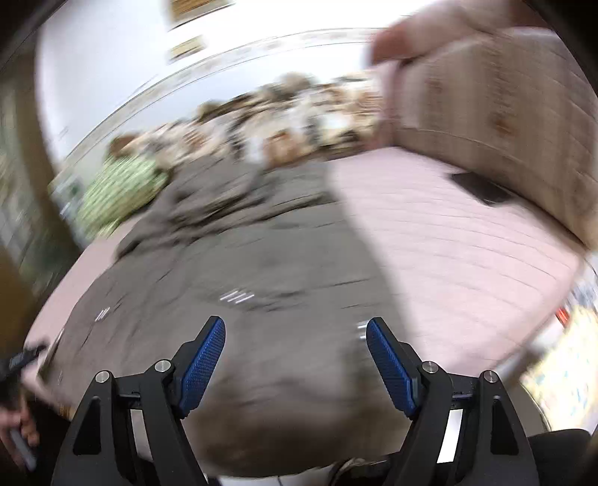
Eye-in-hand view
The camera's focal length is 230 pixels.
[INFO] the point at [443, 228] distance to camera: 26.5 cm
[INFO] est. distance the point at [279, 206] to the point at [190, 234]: 17.1 cm
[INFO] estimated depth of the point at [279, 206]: 35.7 cm
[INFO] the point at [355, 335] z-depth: 15.7 cm
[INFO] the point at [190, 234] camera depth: 38.3 cm
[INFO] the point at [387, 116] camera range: 66.7 cm
